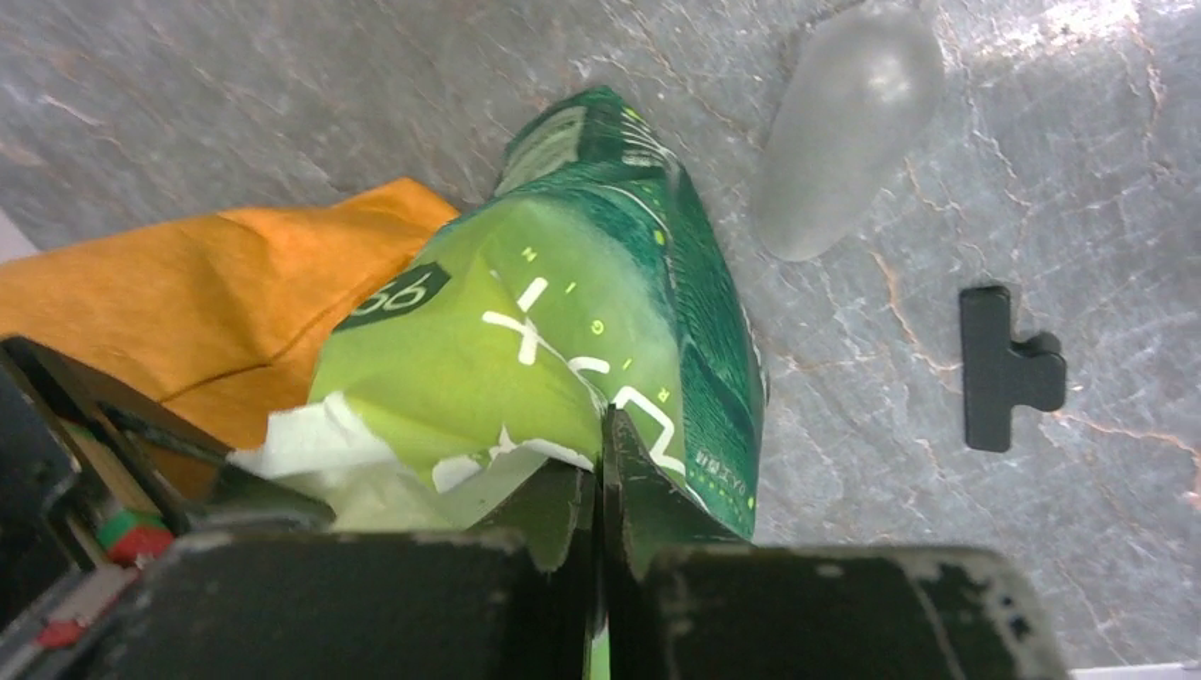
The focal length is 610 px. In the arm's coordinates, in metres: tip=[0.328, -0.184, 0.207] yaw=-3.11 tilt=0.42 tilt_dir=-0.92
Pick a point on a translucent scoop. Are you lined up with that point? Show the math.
Translucent scoop: at (864, 88)
Going straight down, the gripper lands at: (693, 207)
Error right in the picture ≈ 0.065 m
Error up in the picture ≈ 0.054 m
Picture right, in the arm's axes = (cos(yaw), sin(yaw)) = (cos(-3.11), sin(-3.11)) = (-1.000, -0.032)
Picture up, in the arm's axes = (-sin(yaw), cos(yaw)) = (0.032, -1.000)
Move = error right × picture right + error up × picture up = 0.065 × (-1.000, -0.032) + 0.054 × (0.032, -1.000) = (-0.063, -0.056) m
Target = tip + move = (0.328, -0.184) + (-0.063, -0.056) = (0.265, -0.240) m
Distance to move = √((-0.063)² + (-0.056)²) = 0.084 m
Lined up (within 0.02 m)? 0.084 ≥ 0.02, so no
